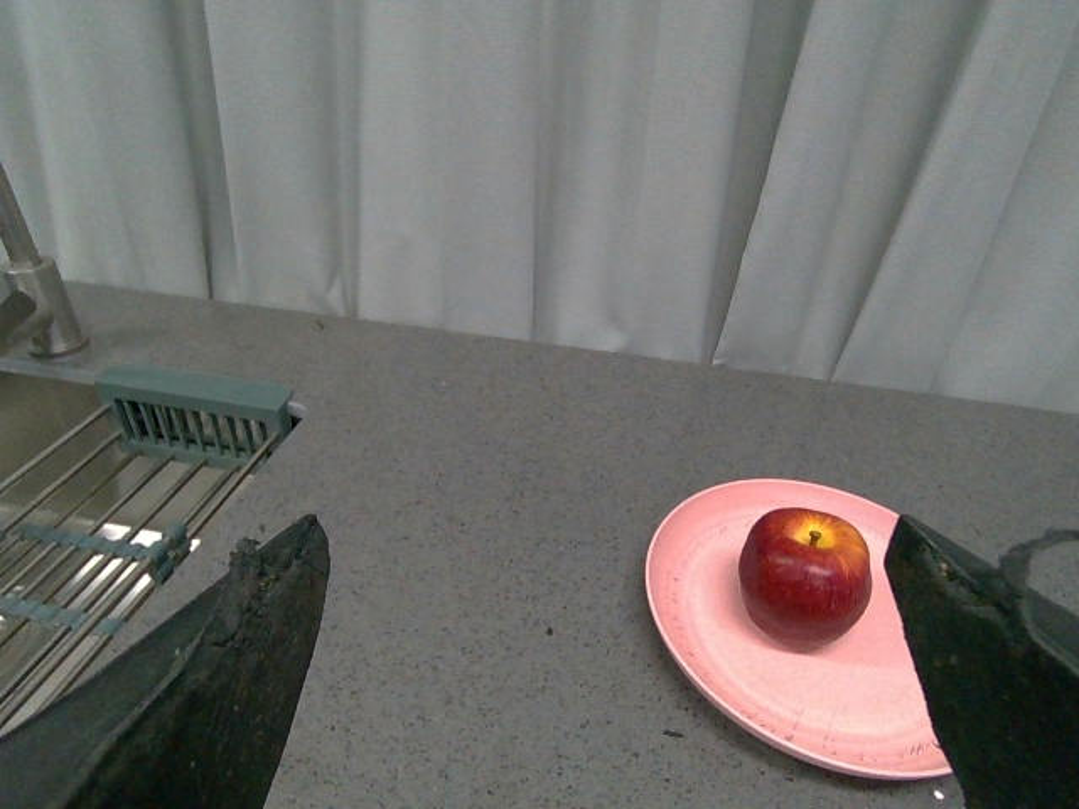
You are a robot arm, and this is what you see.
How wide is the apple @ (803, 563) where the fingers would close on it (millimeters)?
74 mm
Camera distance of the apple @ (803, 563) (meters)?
0.39 m
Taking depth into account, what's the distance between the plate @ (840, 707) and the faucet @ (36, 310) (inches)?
31 in
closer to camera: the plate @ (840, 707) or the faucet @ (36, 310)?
The plate
